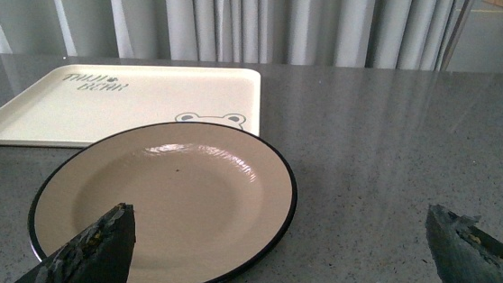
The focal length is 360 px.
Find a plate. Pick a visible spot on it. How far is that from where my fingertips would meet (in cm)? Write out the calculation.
Where the fingertips would meet: at (271, 214), depth ≈ 10.0 cm
Plate: at (172, 202), depth ≈ 33.1 cm
Forward = object depth − fingertip depth = 33.1 − 10.0 = 23.1 cm
Right of the fingertips ≈ -7.3 cm
Down from the fingertips ≈ 4.1 cm
Distance = √(forward² + right² + down²) = √(23.1² + (-7.3)² + 4.1²) = 24.6 cm
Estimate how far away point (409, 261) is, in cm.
30.2
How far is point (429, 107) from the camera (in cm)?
56.4
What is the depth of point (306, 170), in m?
0.410
